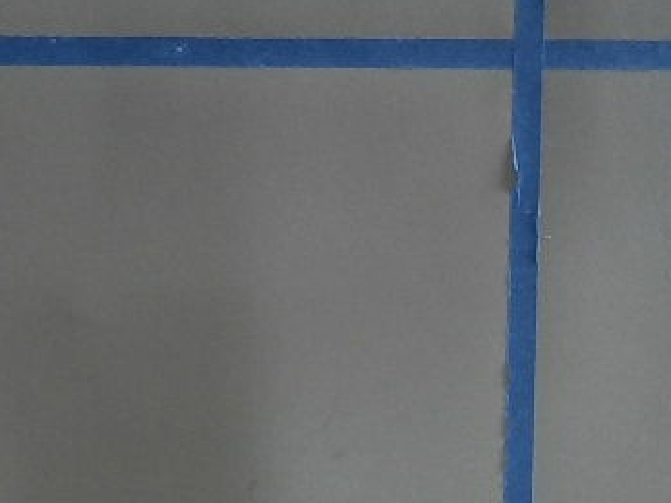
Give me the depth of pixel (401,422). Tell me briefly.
The distance between the lens and pixel (401,422) is 12.2 inches.
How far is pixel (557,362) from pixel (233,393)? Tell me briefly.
The vector from pixel (557,362) to pixel (233,393) has a length of 4.4 inches.
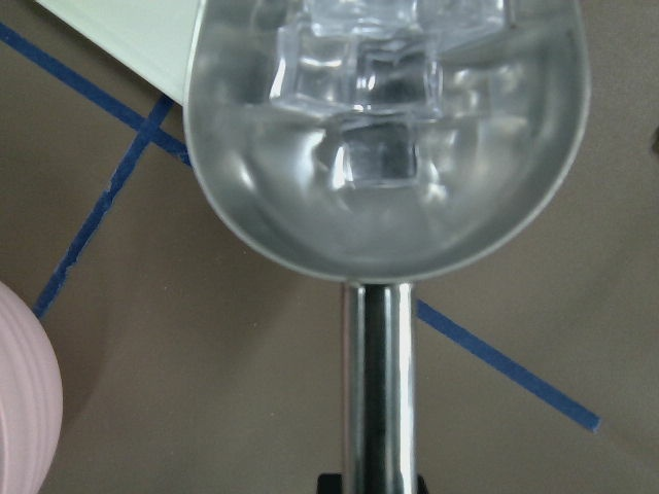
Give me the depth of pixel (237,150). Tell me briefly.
The distance between the lens and pixel (237,150) is 5.5 inches.
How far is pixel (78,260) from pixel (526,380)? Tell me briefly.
The vector from pixel (78,260) to pixel (526,380) has a length of 11.2 inches.
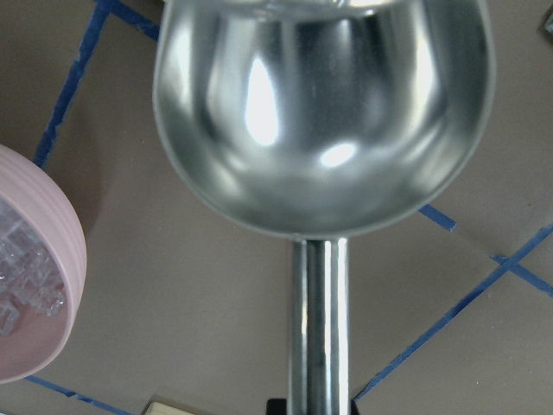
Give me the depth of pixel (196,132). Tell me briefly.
The distance between the lens and pixel (196,132) is 5.4 inches.
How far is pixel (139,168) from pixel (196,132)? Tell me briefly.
The vector from pixel (139,168) to pixel (196,132) has a length of 8.0 inches.
